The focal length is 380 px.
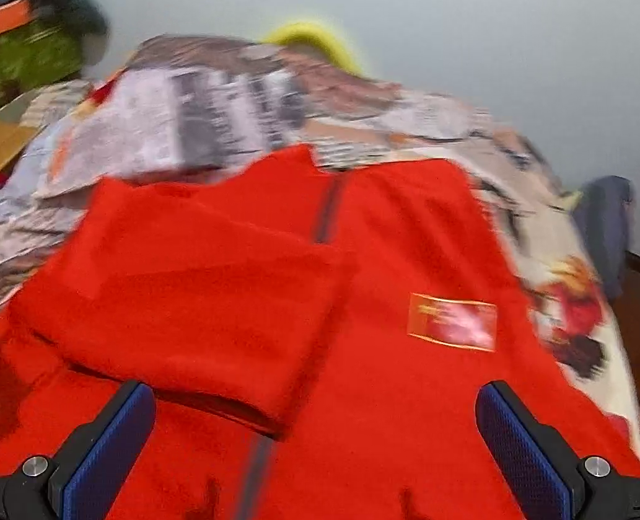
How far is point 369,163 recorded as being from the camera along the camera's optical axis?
1.419 feet

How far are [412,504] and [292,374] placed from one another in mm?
103

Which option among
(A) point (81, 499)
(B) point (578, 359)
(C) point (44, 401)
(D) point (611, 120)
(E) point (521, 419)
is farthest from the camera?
(D) point (611, 120)

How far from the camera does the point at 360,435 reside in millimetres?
195

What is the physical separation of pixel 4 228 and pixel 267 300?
36.8 centimetres

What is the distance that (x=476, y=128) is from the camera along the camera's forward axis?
508 mm

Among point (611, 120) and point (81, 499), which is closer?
point (81, 499)

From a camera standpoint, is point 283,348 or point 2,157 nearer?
point 283,348

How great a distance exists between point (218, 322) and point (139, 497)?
125 millimetres

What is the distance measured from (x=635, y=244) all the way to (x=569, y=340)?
4.717 feet

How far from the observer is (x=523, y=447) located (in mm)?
77

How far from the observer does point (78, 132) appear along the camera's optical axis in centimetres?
39.3

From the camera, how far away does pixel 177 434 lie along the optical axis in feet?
0.612

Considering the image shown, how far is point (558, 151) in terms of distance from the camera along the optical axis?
1.116 meters

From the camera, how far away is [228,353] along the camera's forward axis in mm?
223

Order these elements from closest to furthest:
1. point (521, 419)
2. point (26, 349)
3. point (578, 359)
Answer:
1. point (521, 419)
2. point (26, 349)
3. point (578, 359)

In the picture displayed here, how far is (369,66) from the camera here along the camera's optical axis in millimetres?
1097

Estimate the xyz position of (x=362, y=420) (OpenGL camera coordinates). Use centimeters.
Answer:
(2.4, -9.1, -20.2)

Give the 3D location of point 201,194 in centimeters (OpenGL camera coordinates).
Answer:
(-11.1, 6.2, -34.0)

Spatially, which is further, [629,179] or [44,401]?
[629,179]

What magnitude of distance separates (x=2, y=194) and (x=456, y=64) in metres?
1.197

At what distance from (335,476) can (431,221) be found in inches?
8.25

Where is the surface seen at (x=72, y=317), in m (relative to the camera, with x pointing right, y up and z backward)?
(-0.195, -0.043, -0.250)
